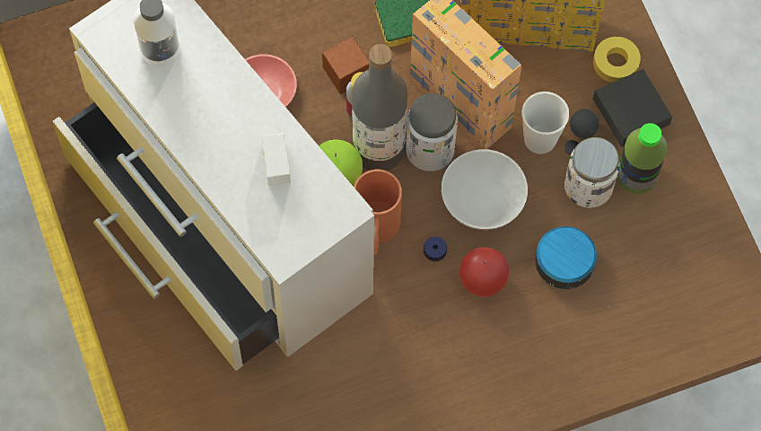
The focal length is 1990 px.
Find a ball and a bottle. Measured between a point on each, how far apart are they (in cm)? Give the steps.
Ball: pixel (584, 123), depth ~ 287.0 cm
Bottle: pixel (642, 159), depth ~ 277.4 cm
Difference across the image ~ 8.9 cm
Depth difference = 287.0 - 277.4 = 9.6 cm
Straight-line distance = sqrt(difference across the image**2 + depth difference**2) = sqrt(8.9**2 + 9.6**2) = 13.1 cm
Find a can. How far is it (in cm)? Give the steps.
Pixel: (565, 257)
Edges: (558, 288), (573, 227)
Span in the image = sqrt((573 - 558)**2 + (288 - 227)**2) = 63 px
True span ~ 9.0 cm
Distance from the camera = focal length * true span / span in the image = 1990 * 9.0 / 63 = 284.3 cm
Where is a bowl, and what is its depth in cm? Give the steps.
Pixel: (484, 189)
Edges: (454, 160), (513, 218)
Span in the image = sqrt((513 - 454)**2 + (218 - 160)**2) = 83 px
True span ~ 11.8 cm
Distance from the camera = focal length * true span / span in the image = 1990 * 11.8 / 83 = 282.9 cm
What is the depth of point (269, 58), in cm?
292.3
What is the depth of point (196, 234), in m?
2.823
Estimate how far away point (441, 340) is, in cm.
278.6
